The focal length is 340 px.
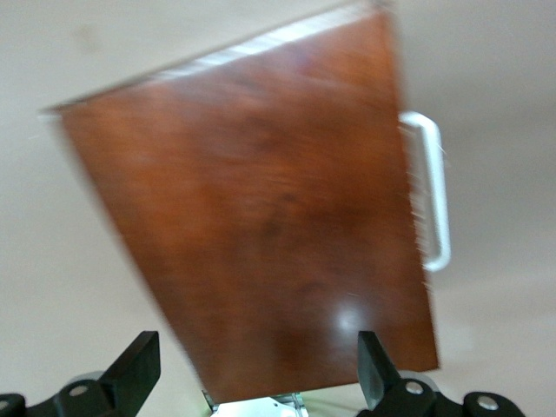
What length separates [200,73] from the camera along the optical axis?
0.23 meters

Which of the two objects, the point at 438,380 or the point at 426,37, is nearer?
the point at 426,37

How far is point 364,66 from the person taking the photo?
0.745 ft

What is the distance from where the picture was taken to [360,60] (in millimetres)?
226

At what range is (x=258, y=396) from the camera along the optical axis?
0.38m

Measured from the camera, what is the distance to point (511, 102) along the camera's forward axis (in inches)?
16.64

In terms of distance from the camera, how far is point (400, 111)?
0.782ft

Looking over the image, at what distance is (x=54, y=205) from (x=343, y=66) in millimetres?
507

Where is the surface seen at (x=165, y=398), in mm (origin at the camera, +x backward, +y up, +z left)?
(-703, -392, 242)

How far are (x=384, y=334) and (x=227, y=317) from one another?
15.5 centimetres

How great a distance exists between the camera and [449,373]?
622mm

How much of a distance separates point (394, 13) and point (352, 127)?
0.24 meters

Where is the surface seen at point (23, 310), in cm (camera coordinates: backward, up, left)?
(-62.4, -18.4, 48.1)

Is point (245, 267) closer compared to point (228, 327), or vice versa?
point (245, 267)

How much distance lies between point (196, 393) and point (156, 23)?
2.199 feet

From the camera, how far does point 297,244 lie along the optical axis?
0.29 meters

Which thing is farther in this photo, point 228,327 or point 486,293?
point 486,293
